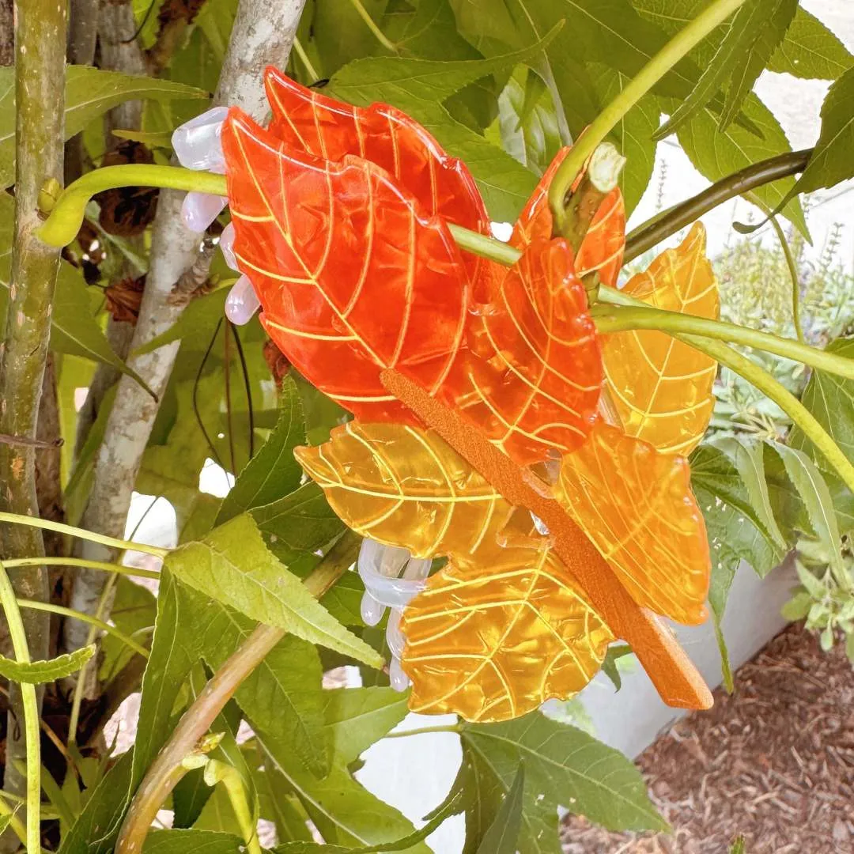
gripper opening for the red leaf shape located at x=345, y=268: 28 millimetres.
the orange leaf hair clip overall length: 113 millimetres.
the orange leaf hair clip real width: 66 millimetres.
real length of the red leaf shape located at x=345, y=268: 50 millimetres.
the serrated green leaf located at x=259, y=587 observed depth: 216 millimetres.
the red leaf shape located at x=345, y=268 to the orange leaf hair clip located at x=478, y=407 dist: 29 millimetres.
